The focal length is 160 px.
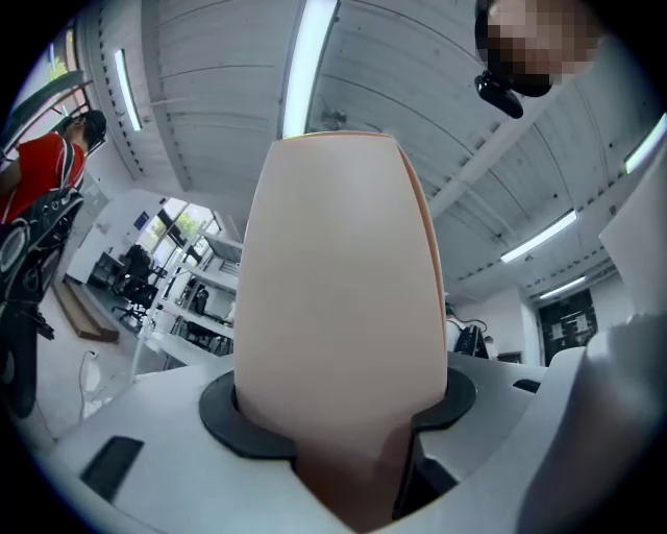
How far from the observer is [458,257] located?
2.55 m

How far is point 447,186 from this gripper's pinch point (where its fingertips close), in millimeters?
2139

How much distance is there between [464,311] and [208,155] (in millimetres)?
6671

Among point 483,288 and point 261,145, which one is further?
point 483,288

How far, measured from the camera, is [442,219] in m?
2.00

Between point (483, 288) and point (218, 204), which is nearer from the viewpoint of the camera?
point (218, 204)

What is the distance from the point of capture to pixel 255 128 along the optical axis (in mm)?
1384

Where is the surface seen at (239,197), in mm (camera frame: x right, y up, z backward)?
(-1804, 1244, -2454)

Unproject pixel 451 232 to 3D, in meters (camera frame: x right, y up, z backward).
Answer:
(1.775, 0.532, -2.131)

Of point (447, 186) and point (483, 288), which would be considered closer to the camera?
point (447, 186)

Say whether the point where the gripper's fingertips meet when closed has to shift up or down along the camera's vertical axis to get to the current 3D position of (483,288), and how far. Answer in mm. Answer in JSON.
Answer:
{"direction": "down", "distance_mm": 506}

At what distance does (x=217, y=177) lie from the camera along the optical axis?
2.11m

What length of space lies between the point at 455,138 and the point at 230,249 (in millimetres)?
2870

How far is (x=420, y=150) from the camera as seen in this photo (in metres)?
1.34

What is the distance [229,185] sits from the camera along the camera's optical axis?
2.23m

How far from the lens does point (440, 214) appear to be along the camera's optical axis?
6.360ft

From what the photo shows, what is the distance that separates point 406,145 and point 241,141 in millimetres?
2025

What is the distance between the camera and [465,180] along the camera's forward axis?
1261 mm

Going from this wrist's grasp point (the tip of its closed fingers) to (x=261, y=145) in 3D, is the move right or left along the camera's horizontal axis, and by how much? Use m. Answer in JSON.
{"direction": "left", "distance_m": 0.983}

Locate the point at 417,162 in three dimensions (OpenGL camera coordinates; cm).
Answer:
(87.6, 115.5, -145.6)

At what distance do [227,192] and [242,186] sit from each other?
0.45 metres

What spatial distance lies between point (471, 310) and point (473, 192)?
3726 mm

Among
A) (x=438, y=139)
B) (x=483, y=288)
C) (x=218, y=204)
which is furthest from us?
(x=483, y=288)

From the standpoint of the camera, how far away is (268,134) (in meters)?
1.44

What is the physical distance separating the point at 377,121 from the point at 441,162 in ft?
2.66

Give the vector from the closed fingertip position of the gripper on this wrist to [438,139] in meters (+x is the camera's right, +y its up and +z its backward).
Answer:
(0.997, 1.334, -1.059)

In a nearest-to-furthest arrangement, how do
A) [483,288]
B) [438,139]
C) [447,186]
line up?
[438,139] < [447,186] < [483,288]
